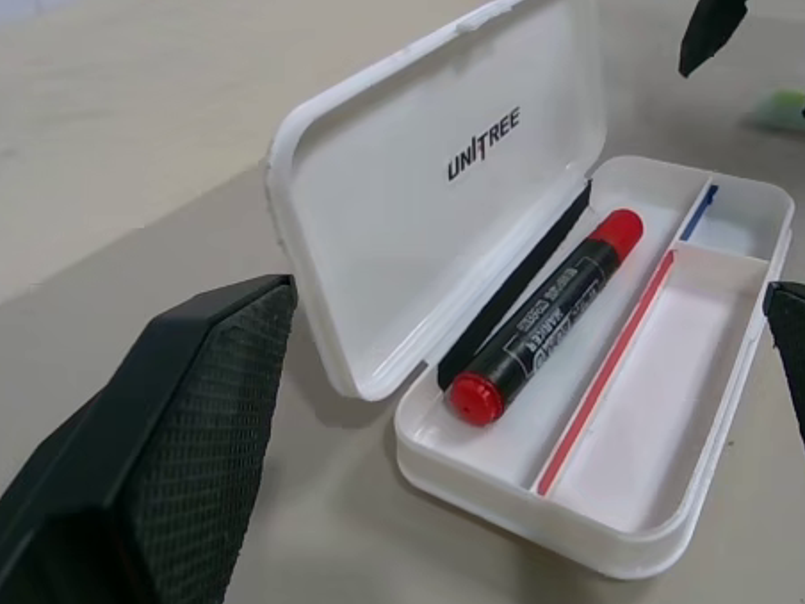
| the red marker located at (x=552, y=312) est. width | 16 mm |
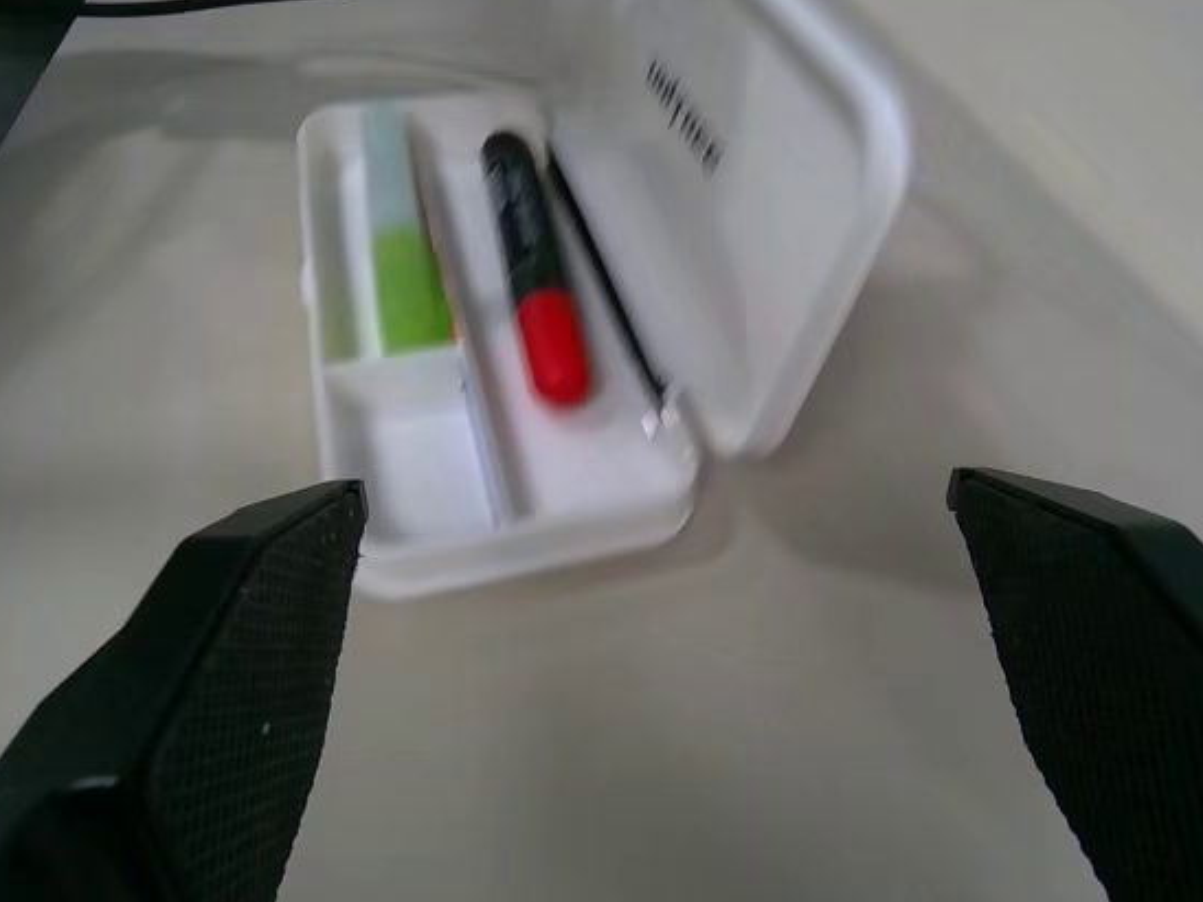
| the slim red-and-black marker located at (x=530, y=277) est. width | 17 mm |
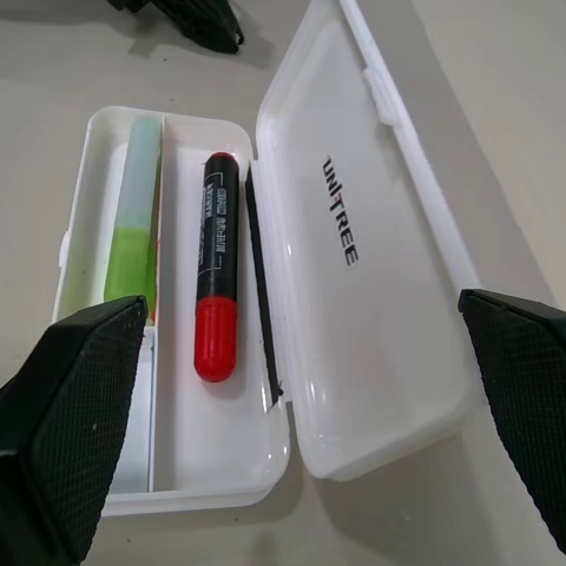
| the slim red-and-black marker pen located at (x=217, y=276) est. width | 17 mm |
